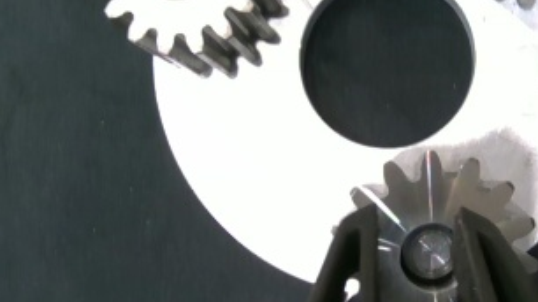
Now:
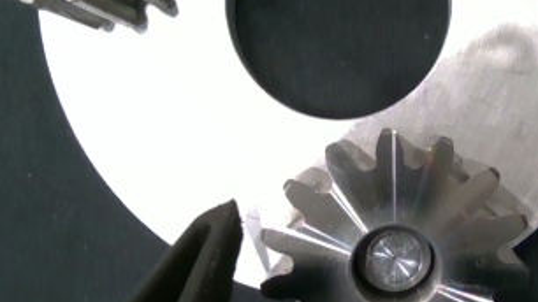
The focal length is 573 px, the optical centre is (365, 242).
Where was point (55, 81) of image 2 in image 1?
[162, 114]
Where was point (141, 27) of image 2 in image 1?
[233, 73]
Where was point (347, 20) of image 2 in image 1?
[392, 72]
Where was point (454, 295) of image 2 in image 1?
hidden
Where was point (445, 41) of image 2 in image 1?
[470, 89]
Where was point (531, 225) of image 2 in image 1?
out of view
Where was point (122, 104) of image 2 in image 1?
[212, 133]
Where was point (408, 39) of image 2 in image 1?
[440, 88]
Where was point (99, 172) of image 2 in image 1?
[188, 188]
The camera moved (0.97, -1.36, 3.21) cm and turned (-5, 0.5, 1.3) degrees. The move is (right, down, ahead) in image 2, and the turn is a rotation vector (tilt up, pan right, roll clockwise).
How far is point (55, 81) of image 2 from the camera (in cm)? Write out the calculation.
Match in image 1: (162, 114)
Lens distortion: small
Corrected for the turn = (162, 114) rotated by (5, -0.5, -1.3) degrees = (148, 65)
Parallax in x = 148 - 55 = 93 px
Pixels from centre = 148 - 365 = -217 px
Depth = (focal length × move right - pixels from centre × move ahead) / parallax = (573 × 0.97 - (-217) × 3.21) / 93 = (555.81 - (-696.57)) / 93 = 1252.38 / 93 = 13.5 cm
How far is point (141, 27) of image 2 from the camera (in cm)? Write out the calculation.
Match in image 1: (233, 73)
Lens distortion: small
Corrected for the turn = (233, 73) rotated by (5, -0.5, -1.3) degrees = (219, 20)
Parallax in x = 219 - 141 = 78 px
Pixels from centre = 219 - 365 = -146 px
Depth = (focal length × move right - pixels from centre × move ahead) / parallax = (573 × 0.97 - (-146) × 3.21) / 78 = (555.81 - (-468.66)) / 78 = 1024.47 / 78 = 13.1 cm
